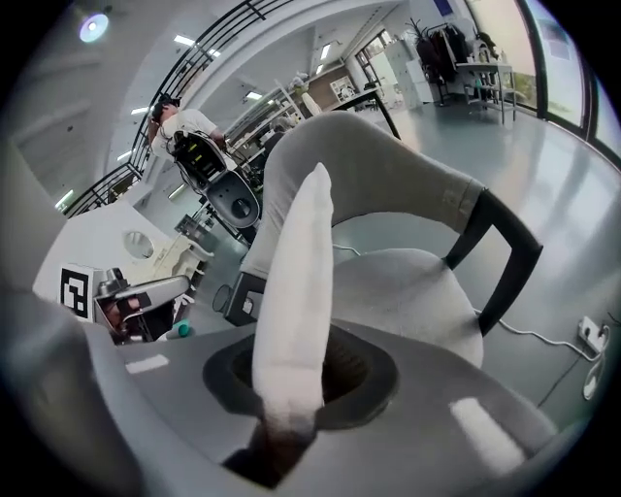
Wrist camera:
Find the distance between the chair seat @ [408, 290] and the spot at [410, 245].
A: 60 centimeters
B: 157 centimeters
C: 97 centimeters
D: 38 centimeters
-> A
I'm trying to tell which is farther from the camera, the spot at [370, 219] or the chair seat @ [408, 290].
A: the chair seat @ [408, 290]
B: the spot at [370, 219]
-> B
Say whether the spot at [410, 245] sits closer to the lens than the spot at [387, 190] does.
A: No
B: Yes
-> A
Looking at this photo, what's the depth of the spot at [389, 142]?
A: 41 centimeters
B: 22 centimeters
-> B
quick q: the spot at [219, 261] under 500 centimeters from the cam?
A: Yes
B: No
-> A
